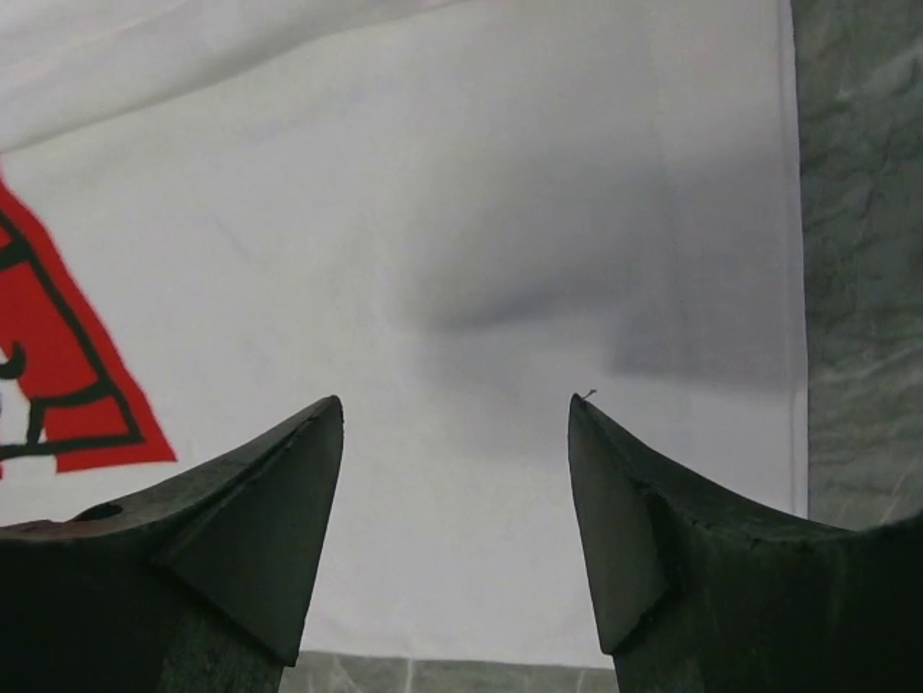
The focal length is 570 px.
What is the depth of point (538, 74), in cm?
13.5
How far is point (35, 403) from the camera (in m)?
0.234
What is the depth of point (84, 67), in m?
0.160
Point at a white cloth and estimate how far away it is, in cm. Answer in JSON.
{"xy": [453, 217], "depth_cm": 15.6}
